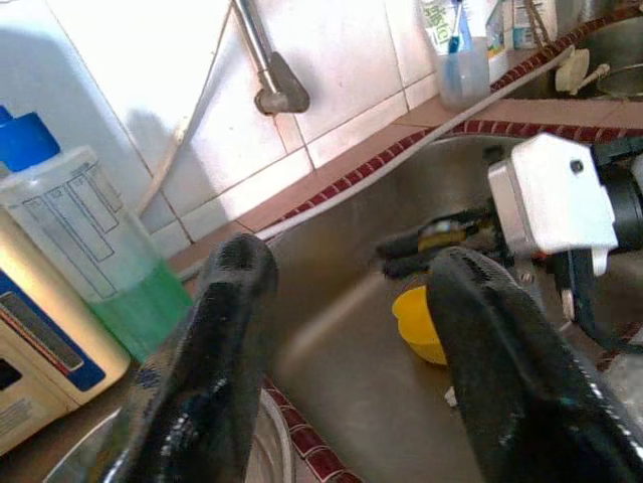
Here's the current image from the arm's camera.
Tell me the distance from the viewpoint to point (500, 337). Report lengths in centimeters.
6.8 centimeters
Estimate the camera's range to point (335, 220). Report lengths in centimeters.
48.6 centimeters
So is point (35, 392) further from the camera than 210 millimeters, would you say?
yes
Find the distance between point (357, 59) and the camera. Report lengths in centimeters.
56.1 centimeters
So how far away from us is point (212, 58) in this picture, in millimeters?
396 millimeters
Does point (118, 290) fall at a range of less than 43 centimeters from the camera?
yes
